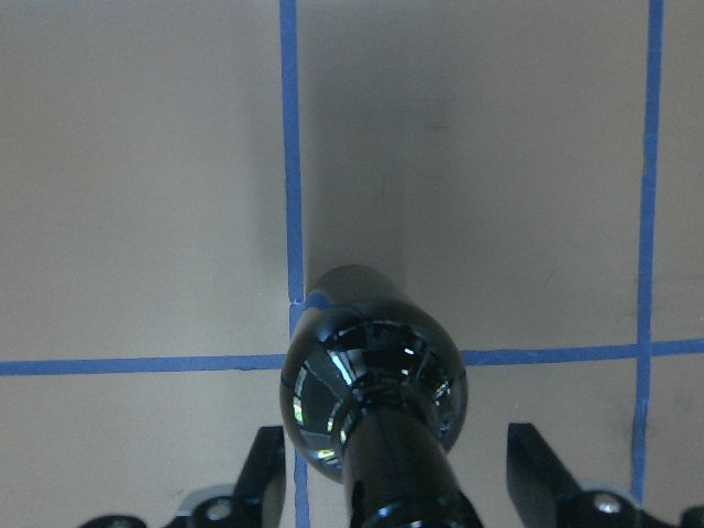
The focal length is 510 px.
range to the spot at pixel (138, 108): 12.6 inches
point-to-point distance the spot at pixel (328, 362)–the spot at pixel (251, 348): 7.0 inches
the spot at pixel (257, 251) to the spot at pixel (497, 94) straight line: 7.4 inches
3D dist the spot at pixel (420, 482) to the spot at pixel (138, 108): 11.6 inches
